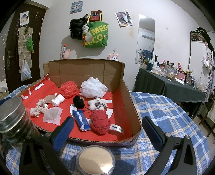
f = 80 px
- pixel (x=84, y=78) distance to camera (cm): 34.1
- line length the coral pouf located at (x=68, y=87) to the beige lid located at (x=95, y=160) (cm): 26.7
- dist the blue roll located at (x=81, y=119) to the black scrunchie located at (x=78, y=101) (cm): 6.7
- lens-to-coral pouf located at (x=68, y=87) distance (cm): 27.7
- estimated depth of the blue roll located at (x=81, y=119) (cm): 18.2
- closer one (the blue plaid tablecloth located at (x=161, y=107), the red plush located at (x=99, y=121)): red plush
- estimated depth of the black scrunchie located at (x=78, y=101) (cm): 23.2
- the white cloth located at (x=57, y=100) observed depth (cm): 23.5
